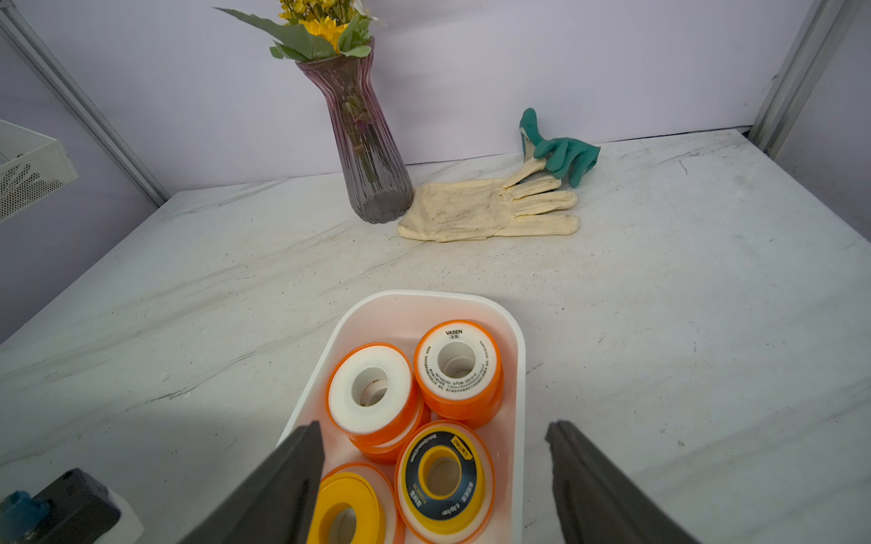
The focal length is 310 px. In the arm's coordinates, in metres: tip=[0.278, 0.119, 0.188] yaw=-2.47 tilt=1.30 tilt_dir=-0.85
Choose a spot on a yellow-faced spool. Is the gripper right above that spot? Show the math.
Yellow-faced spool: at (446, 482)
Going straight down, the gripper lands at: (475, 532)
Offset right in the picture ≈ -0.017 m
Offset up in the picture ≈ 0.025 m
Picture right, in the arm's axes = (cos(yaw), sin(yaw)) = (cos(-2.47), sin(-2.47)) = (-0.783, -0.622)
Picture up, in the arm's axes = (-sin(yaw), cos(yaw)) = (0.622, -0.783)
Move = offset right × picture right + offset up × picture up = -0.017 × (-0.783, -0.622) + 0.025 × (0.622, -0.783) = (0.029, -0.009) m
Goal = tip + move = (0.278, 0.119) + (0.029, -0.009) = (0.307, 0.110) m
Distance to move = √(0.029² + (-0.009)²) = 0.030 m
Lined up (within 0.02 m)? 0.030 ≥ 0.02, so no
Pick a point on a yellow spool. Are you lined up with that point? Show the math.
Yellow spool: at (346, 492)
Going straight down, the gripper lands at: (475, 532)
Offset right in the picture ≈ -0.085 m
Offset up in the picture ≈ 0.022 m
Picture right, in the arm's axes = (cos(yaw), sin(yaw)) = (cos(-2.47), sin(-2.47)) = (-0.783, -0.622)
Picture up, in the arm's axes = (-sin(yaw), cos(yaw)) = (0.622, -0.783)
Move = offset right × picture right + offset up × picture up = -0.085 × (-0.783, -0.622) + 0.022 × (0.622, -0.783) = (0.080, 0.036) m
Goal = tip + move = (0.278, 0.119) + (0.080, 0.036) = (0.358, 0.155) m
Distance to move = √(0.080² + 0.036²) = 0.088 m
Lined up (within 0.02 m)? 0.088 ≥ 0.02, so no
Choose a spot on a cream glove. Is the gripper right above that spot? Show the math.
Cream glove: at (479, 208)
Going straight down, the gripper lands at: (475, 532)
Offset right in the picture ≈ 0.041 m
Offset up in the picture ≈ 0.348 m
Picture right, in the arm's axes = (cos(yaw), sin(yaw)) = (cos(-2.47), sin(-2.47)) = (-0.783, -0.622)
Picture up, in the arm's axes = (-sin(yaw), cos(yaw)) = (0.622, -0.783)
Move = offset right × picture right + offset up × picture up = 0.041 × (-0.783, -0.622) + 0.348 × (0.622, -0.783) = (0.184, -0.298) m
Goal = tip + move = (0.278, 0.119) + (0.184, -0.298) = (0.462, -0.179) m
Distance to move = √(0.184² + (-0.298)²) = 0.350 m
Lined up (within 0.02 m)? 0.350 ≥ 0.02, so no
